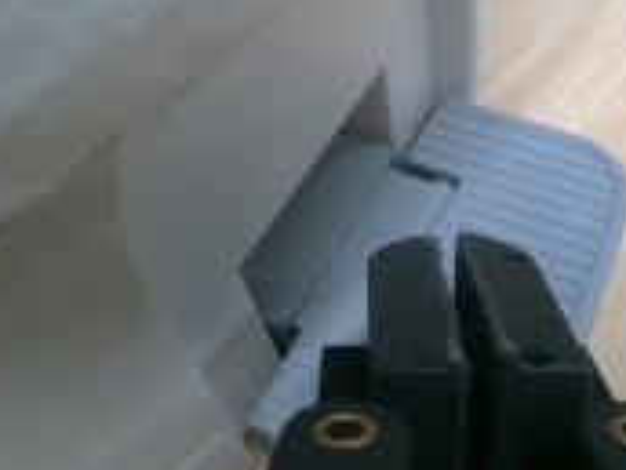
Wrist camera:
> Distance of point column 383, row 388 from the lens? Answer in centimeters. Answer in JSON.
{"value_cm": 7.2}
> Distance of point column 256, row 395 from the lens? Answer in centimeters. Answer in JSON.
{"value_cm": 10.0}
> Distance of point column 605, row 366 from the lens? Answer in centimeters. Answer in JSON.
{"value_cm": 11.7}
